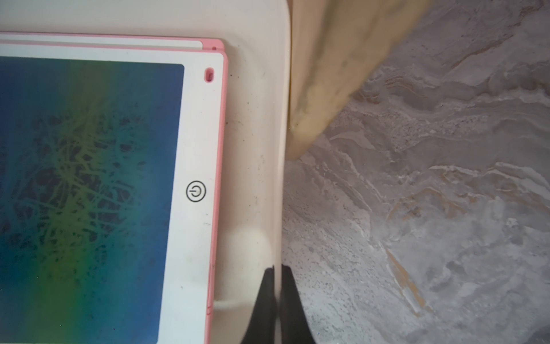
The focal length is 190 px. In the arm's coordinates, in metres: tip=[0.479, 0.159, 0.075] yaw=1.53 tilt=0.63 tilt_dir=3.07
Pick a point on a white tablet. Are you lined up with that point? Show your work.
White tablet: at (111, 112)
Spot straight below the gripper: (274, 251)
Gap right in the picture ≈ -0.104 m
Gap up in the picture ≈ 0.086 m
Picture right, in the arm's axes = (cos(yaw), sin(yaw)) = (cos(1.53), sin(1.53)) = (0.041, 0.999)
Picture up, in the arm's axes = (-sin(yaw), cos(yaw)) = (-0.999, 0.041)
Move = gap right · picture right + gap up · picture up = -0.104 · (0.041, 0.999) + 0.086 · (-0.999, 0.041) = (-0.090, -0.100) m
Goal = tip + move = (0.479, 0.159) + (-0.090, -0.100) = (0.389, 0.059) m
Distance to move = √((-0.090)² + (-0.100)²) = 0.135 m
Lined up (within 0.02 m)? 0.135 ≥ 0.02, so no
